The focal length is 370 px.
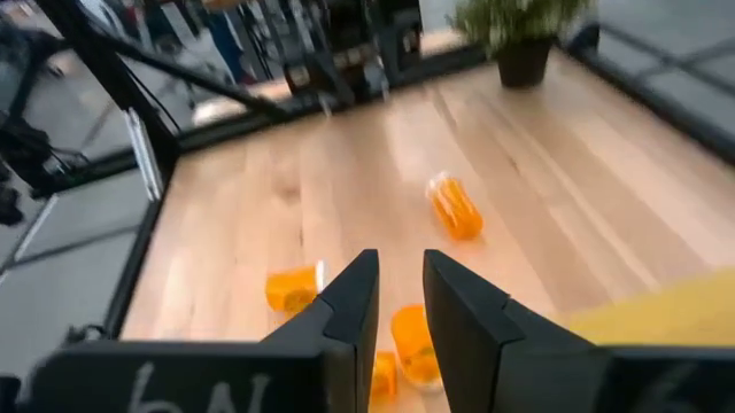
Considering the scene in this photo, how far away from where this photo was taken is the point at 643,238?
1.198 ft

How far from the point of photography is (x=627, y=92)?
51.8cm

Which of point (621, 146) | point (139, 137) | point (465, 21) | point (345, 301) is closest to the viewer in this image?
point (345, 301)

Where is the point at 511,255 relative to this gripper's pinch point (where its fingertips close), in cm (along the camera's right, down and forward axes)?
(14.1, 3.1, 27.7)

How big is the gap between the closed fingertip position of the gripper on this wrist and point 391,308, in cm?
28.2

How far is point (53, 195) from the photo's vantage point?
28.45 inches

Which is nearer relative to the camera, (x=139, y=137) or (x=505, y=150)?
(x=505, y=150)

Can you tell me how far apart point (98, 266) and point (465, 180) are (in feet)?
1.830

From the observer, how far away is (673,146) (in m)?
0.434

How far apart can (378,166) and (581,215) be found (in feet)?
0.864

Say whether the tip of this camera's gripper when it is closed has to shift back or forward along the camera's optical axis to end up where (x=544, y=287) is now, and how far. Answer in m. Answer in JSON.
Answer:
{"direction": "forward", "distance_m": 0.246}

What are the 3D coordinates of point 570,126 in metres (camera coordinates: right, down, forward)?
(0.275, -0.109, 0.499)

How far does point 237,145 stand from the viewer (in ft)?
2.204

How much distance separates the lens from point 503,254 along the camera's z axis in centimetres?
39.0

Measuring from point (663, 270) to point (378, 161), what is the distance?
352 mm

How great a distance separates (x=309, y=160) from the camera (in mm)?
587

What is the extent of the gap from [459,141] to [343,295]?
0.486m

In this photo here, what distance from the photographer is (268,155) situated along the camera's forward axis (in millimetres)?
625

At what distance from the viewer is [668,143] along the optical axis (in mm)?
438

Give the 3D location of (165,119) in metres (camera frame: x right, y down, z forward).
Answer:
(-0.388, -0.170, 0.716)

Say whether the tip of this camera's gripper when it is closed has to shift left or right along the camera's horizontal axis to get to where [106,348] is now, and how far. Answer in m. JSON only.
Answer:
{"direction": "left", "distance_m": 0.035}

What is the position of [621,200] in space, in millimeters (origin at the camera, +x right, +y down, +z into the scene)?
(278, -8, 401)

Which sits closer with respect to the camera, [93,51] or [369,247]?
[369,247]

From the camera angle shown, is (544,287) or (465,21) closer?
(544,287)

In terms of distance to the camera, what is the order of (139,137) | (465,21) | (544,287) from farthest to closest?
1. (139,137)
2. (465,21)
3. (544,287)

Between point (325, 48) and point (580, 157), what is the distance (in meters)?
0.340

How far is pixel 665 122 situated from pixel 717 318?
0.274 m
